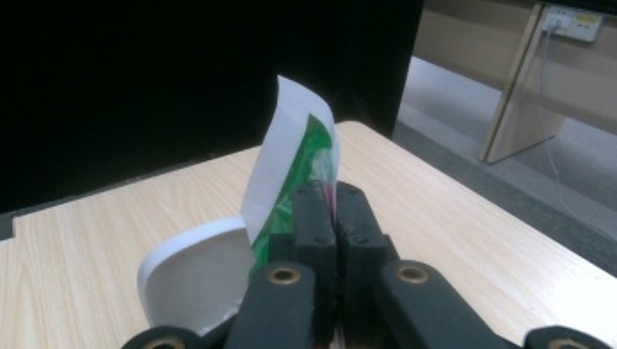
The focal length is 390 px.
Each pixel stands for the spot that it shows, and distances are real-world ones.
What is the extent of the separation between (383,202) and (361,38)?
0.843 metres

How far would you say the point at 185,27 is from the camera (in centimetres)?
87.0

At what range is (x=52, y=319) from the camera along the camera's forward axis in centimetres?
33.6

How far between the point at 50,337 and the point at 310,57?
3.181 feet

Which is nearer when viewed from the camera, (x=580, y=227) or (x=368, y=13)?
(x=368, y=13)

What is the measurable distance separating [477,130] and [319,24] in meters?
1.343

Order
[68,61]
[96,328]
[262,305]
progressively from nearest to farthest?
1. [262,305]
2. [96,328]
3. [68,61]

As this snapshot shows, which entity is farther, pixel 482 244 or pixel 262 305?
pixel 482 244

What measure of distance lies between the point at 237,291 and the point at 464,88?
262.2 cm

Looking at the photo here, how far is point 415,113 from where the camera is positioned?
2.263 metres

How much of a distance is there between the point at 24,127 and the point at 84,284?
581 millimetres

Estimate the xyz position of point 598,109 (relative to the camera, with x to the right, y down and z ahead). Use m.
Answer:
(1.037, -0.232, 1.442)

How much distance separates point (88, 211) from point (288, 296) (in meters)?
0.477

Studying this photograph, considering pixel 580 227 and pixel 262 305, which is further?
pixel 580 227

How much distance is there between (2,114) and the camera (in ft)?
2.427

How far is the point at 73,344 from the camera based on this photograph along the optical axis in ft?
1.047

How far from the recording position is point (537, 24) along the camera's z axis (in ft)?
4.861

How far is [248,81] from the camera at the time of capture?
1.038 meters

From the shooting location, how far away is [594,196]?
1.680 m

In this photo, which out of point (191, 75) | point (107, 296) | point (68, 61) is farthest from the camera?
point (191, 75)

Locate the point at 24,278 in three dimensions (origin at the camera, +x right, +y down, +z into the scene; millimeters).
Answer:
(-288, 105, 371)

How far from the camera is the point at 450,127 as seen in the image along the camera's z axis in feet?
6.961

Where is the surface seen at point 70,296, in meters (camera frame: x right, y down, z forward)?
(-0.232, 0.118, 0.358)
